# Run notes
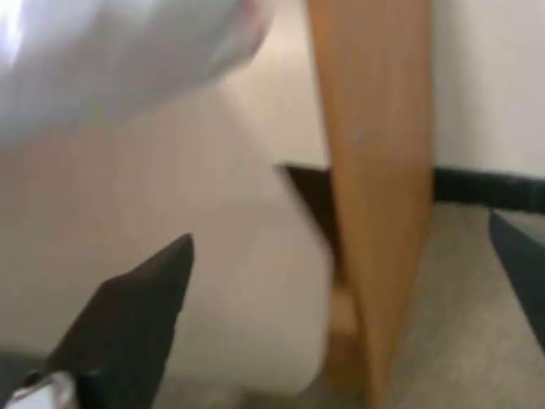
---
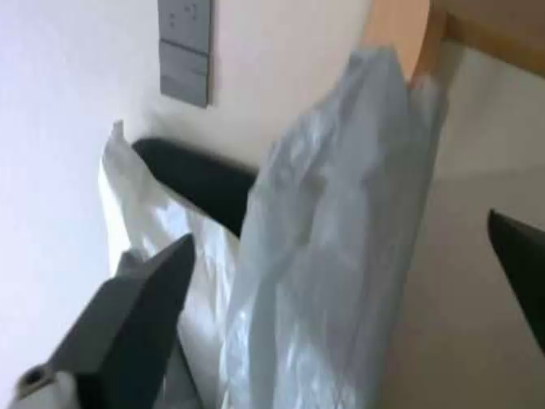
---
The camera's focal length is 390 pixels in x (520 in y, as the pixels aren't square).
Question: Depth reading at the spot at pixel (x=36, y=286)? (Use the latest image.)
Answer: Somewhere near 118.4 cm.

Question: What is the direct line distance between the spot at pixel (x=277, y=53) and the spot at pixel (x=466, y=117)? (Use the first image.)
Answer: approx 41.1 cm

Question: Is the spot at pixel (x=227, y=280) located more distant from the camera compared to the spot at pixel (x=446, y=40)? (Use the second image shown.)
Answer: Yes.

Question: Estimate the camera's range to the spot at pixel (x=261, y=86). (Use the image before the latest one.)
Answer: 32.0 cm from the camera.

